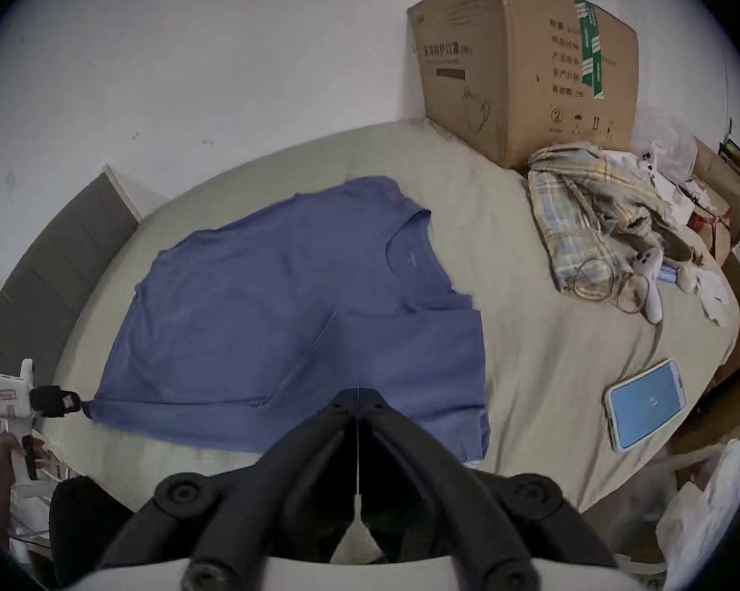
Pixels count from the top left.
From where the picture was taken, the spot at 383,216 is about 42.2 cm away.
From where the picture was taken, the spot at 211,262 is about 44.2 cm away.
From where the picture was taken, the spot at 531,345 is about 23.6 cm away.
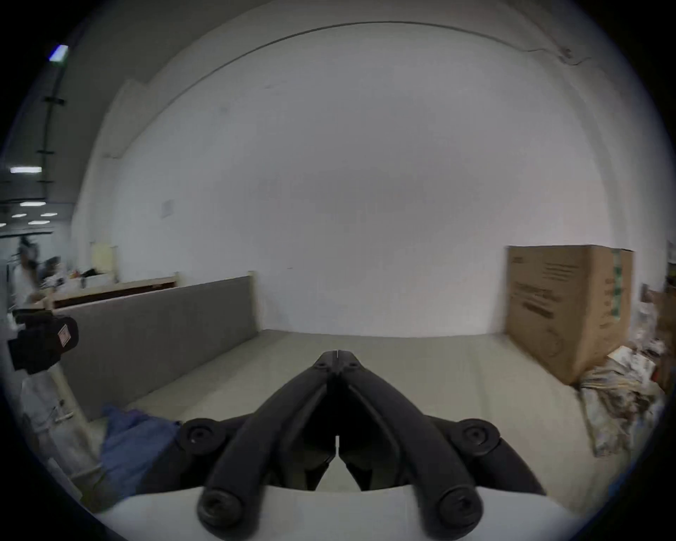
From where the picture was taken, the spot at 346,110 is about 97.7 cm away.
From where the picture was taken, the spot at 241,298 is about 104.8 cm away.
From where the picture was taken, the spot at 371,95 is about 92.8 cm away.
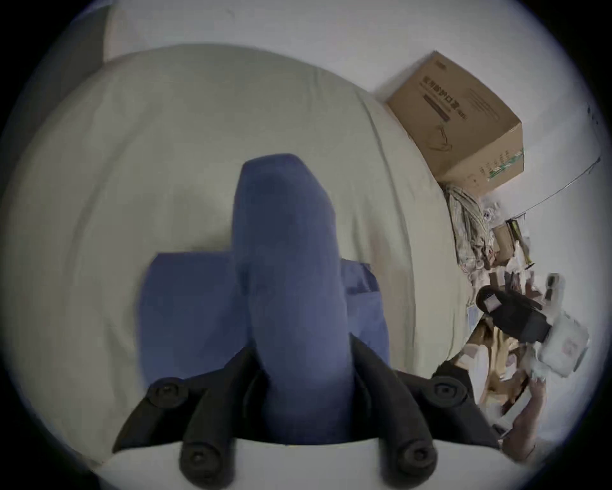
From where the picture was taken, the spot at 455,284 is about 38.4 cm away.
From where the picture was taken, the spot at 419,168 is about 51.3 cm away.
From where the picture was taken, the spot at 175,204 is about 15.1 cm away.
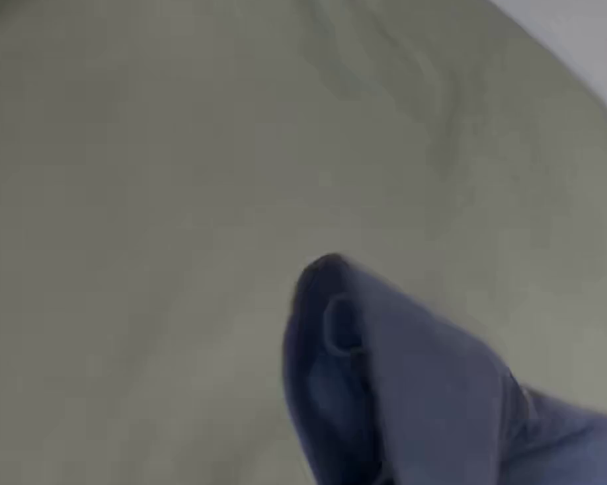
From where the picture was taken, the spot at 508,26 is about 69.4 cm away.
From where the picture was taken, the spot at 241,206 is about 17.4 cm away.
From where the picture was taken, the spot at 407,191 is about 21.6 cm away.
